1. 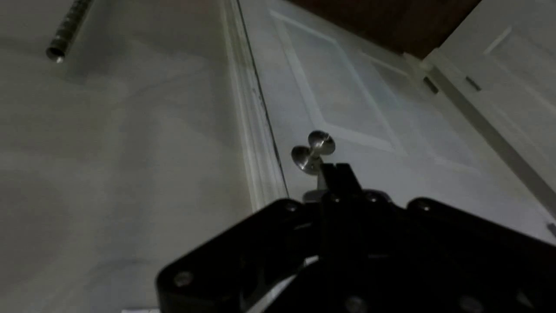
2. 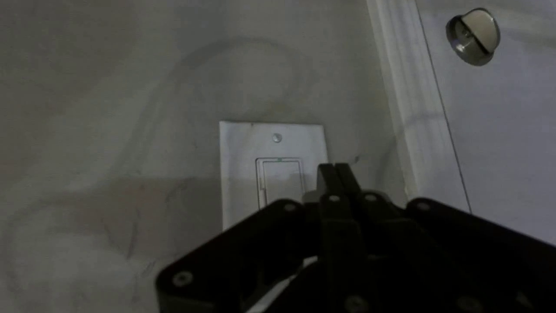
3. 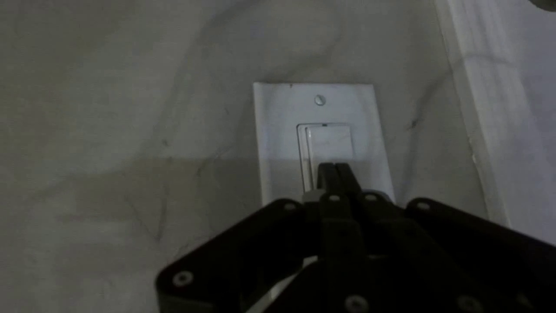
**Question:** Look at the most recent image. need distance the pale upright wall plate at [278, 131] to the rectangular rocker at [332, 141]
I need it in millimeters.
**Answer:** 33

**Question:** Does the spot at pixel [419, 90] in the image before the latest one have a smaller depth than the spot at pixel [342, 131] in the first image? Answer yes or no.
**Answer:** Yes.

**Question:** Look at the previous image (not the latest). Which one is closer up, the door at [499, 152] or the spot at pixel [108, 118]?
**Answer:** spot at pixel [108, 118]

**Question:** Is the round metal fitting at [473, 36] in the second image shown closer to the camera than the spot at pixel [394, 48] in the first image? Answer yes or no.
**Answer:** Yes.

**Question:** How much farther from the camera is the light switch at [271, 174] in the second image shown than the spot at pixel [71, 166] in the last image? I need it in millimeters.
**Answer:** 59

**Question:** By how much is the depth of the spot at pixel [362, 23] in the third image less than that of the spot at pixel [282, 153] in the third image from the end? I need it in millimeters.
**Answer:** 314

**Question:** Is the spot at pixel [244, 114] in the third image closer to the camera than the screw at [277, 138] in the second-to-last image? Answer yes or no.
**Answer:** Yes.

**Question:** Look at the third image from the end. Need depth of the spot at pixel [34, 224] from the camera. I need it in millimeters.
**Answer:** 301

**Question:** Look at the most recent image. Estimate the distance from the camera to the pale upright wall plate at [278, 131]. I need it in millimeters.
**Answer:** 186

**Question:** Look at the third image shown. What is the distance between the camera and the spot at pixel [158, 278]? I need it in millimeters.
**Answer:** 84

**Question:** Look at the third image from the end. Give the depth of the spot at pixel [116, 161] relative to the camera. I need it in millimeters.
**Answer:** 388

